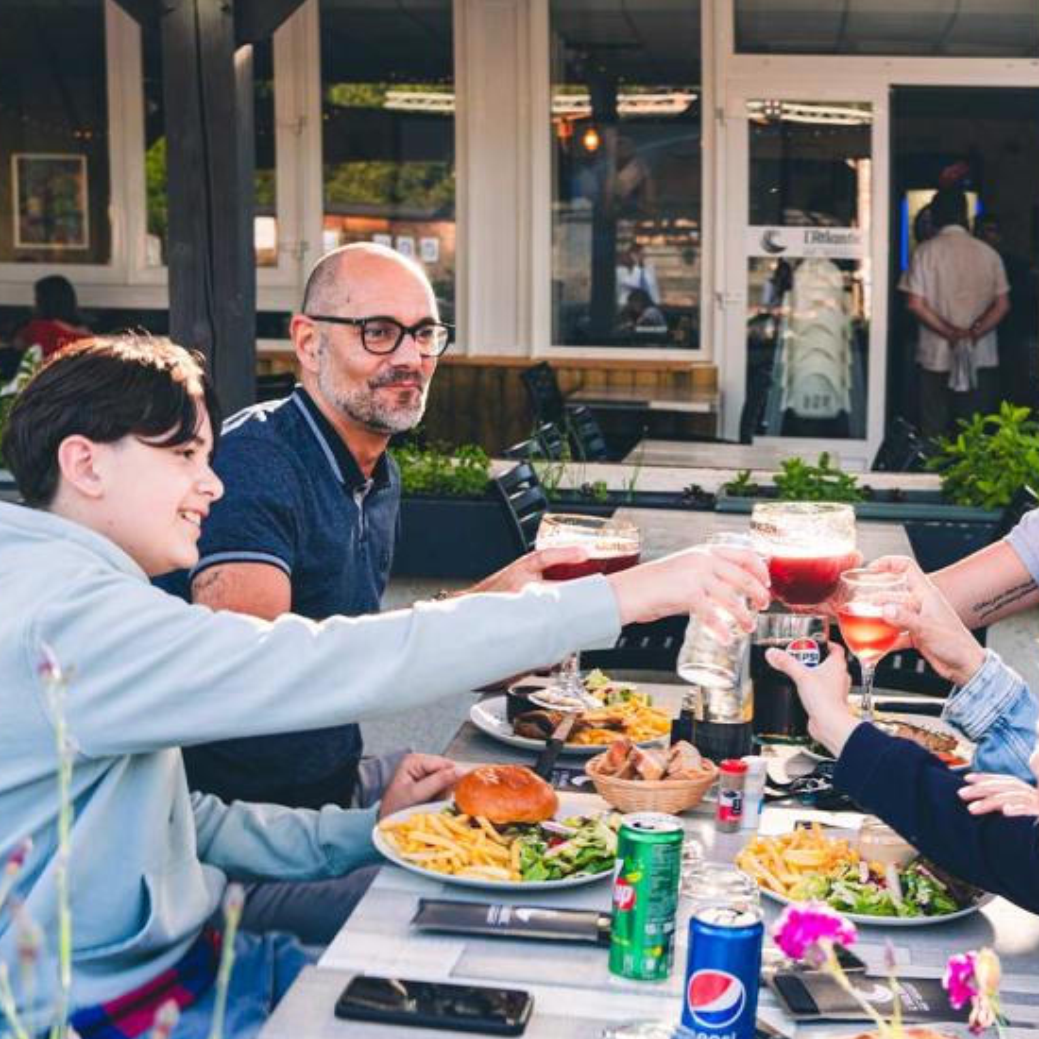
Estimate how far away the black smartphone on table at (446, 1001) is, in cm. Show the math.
Opposite edges: (339, 995), (530, 1014)
Real size ≈ 18.2 cm
Size in pixels = √((530 − 339)² + (1014 − 995)²) = 192 px
Focal length ≈ 1760 px
Distance from the camera = focal length × real size / size in pixels = 1760 × 18.2 / 192 = 166.8 cm
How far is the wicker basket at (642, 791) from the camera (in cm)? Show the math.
Opposite edges: (585, 773), (716, 777)
Real size ≈ 16.9 cm
Size in pixels = √((716 − 585)² + (777 − 773)²) = 131 px
Distance from the camera = focal length × real size / size in pixels = 1760 × 16.9 / 131 = 227.1 cm
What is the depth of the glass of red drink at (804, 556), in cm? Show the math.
Opposite edges: (804, 501), (804, 612)
Real size ≈ 13.6 cm
Size in pixels = 612 − 501 = 111 px
Distance from the camera = focal length × real size / size in pixels = 1760 × 13.6 / 111 = 215.6 cm
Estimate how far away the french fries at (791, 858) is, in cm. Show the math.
Opposite edges: (737, 866), (860, 860)
Real size ≈ 14.8 cm
Size in pixels = √((860 − 737)² + (866 − 860)²) = 123 px
Distance from the camera = focal length × real size / size in pixels = 1760 × 14.8 / 123 = 211.8 cm
